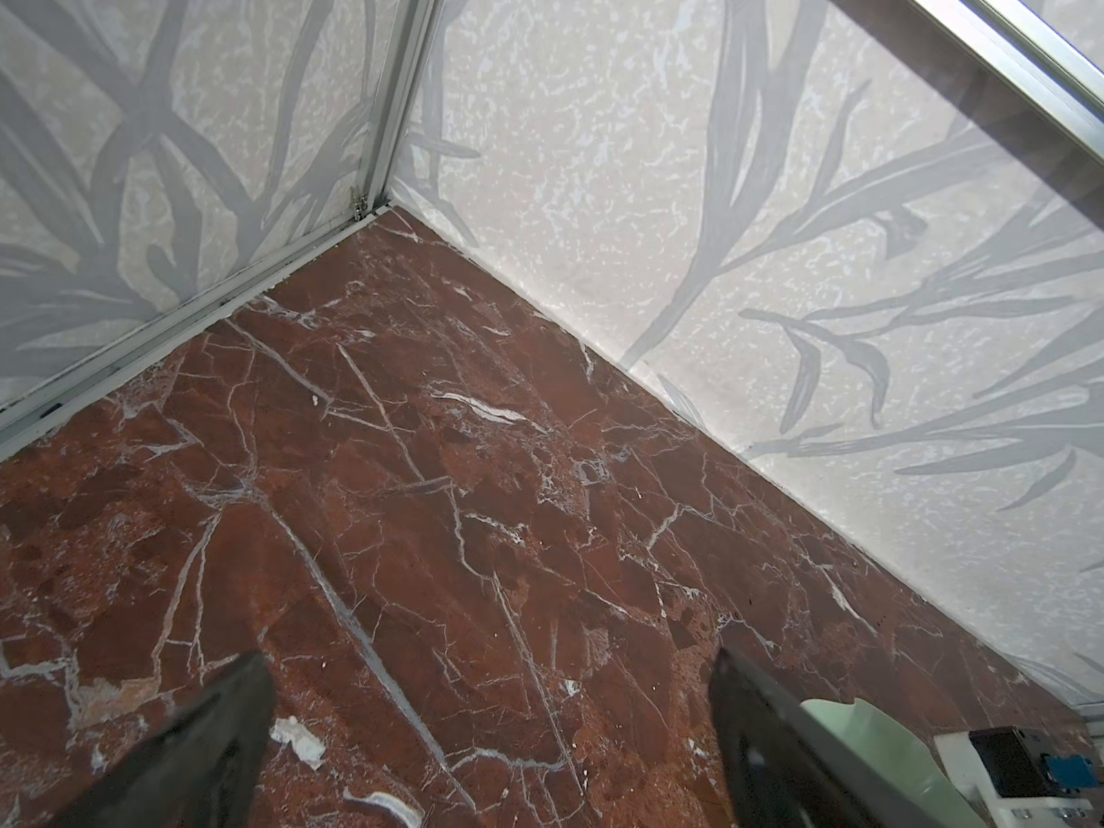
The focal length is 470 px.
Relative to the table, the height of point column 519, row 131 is 132 mm.
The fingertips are 223 mm off the table.
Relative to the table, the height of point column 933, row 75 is 349 mm.
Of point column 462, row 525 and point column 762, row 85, point column 762, row 85 is higher.
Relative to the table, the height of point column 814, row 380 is 113 mm.
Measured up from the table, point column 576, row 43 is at 223 mm.
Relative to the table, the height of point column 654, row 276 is 96 mm.
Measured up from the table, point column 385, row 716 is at 0 mm.
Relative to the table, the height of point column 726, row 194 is 202 mm.
